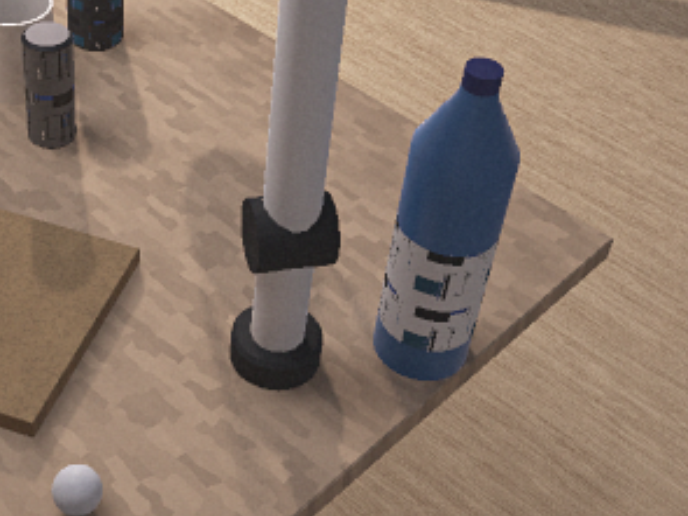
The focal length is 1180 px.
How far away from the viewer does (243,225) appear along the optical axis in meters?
0.98

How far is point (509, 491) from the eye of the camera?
185.8 centimetres

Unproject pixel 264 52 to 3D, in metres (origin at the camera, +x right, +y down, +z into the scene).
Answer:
(-0.097, -0.253, 1.435)

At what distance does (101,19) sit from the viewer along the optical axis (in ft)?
4.46

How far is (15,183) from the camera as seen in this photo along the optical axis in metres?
1.21

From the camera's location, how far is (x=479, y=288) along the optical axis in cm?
102.0

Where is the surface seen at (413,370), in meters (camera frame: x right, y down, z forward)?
(0.062, 0.100, 1.073)

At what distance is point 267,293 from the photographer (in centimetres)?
99.3

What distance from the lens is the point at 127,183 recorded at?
122.8 centimetres

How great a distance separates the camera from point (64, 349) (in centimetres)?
102.8

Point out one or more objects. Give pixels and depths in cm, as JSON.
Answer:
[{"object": "mug", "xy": [1, 40], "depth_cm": 124.3}, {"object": "can", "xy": [50, 85], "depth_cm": 119.2}, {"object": "bottle", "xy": [446, 229], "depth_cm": 95.7}]
